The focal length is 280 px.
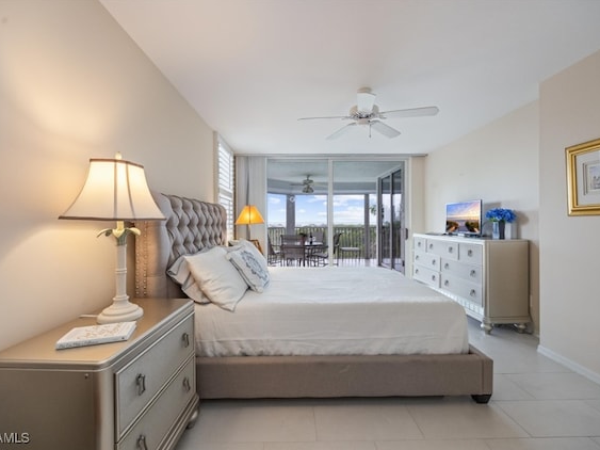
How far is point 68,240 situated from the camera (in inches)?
54.6

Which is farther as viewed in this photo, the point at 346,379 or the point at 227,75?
the point at 227,75

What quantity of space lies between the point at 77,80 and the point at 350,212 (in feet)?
19.0

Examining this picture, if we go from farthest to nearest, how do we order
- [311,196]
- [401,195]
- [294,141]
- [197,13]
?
[311,196], [401,195], [294,141], [197,13]

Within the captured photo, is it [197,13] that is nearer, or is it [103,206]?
[103,206]

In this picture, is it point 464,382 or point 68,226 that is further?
point 464,382

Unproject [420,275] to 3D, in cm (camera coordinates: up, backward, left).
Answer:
(-78, -444, -187)

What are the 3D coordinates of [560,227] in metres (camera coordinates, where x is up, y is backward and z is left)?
(-0.02, -2.44, -2.21)

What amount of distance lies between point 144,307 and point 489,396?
2.21 meters

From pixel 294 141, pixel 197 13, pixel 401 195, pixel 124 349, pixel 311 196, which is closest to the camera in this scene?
pixel 124 349

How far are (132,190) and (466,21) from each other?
2.12 metres

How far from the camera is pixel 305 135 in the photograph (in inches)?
159

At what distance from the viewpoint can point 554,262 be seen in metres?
2.48

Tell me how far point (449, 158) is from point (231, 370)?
4.43 m

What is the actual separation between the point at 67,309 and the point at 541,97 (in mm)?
3865

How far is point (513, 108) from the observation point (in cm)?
318

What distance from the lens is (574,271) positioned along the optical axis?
7.57 ft

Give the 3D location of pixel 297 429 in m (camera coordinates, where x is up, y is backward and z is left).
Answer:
(-1.20, -1.68, 0.01)

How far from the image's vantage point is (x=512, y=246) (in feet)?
10.0

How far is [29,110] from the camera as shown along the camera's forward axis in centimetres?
119

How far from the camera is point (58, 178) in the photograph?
1.32m

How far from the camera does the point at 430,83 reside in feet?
8.21

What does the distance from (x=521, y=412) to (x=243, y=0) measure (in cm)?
299
